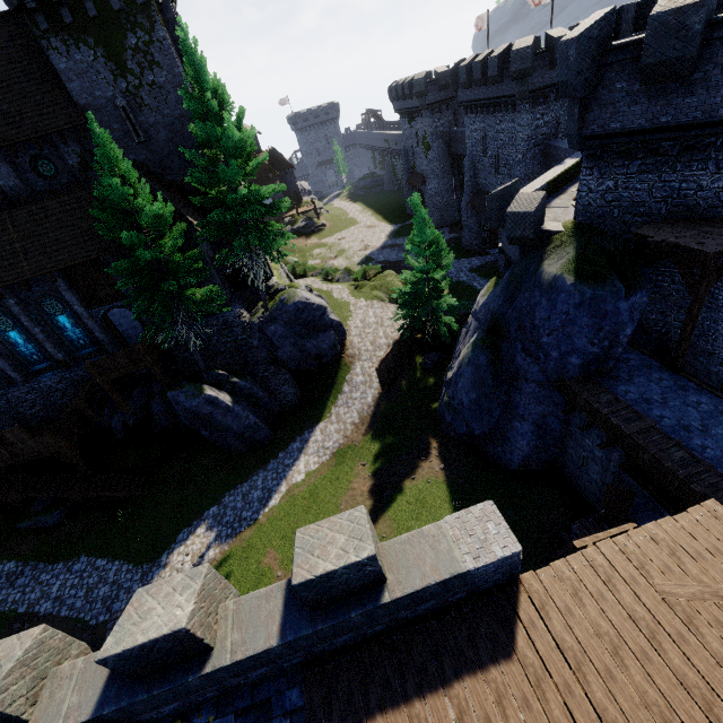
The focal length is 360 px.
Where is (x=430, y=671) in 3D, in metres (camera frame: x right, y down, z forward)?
(1.12, 4.99, 5.81)

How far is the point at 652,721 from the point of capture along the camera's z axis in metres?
4.87

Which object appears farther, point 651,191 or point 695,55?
point 651,191

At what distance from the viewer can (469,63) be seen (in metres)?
31.5

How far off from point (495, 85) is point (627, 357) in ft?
86.3

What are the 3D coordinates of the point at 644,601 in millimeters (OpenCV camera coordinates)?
(4602, 3904, 5879)

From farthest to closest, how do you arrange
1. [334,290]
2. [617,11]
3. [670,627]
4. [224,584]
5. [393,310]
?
[334,290], [393,310], [617,11], [224,584], [670,627]

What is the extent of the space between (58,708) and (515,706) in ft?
23.3

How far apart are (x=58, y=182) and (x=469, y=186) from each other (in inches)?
1383

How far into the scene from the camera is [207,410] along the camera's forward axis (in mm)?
22078

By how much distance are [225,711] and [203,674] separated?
1070mm

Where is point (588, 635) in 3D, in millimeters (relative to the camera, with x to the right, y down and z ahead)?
(3578, 4328, 5711)

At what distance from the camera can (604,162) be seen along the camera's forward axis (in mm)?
14375

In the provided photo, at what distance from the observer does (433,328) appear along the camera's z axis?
2873cm

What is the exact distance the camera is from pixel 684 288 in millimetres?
14844

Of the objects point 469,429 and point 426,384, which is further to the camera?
point 426,384

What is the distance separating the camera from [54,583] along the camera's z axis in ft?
64.1

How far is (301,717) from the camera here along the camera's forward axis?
578cm

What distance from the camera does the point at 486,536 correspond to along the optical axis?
6312mm

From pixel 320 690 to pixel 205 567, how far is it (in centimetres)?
279

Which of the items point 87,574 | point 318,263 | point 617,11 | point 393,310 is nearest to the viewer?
point 617,11

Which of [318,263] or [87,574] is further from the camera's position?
[318,263]

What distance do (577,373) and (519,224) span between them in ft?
24.9
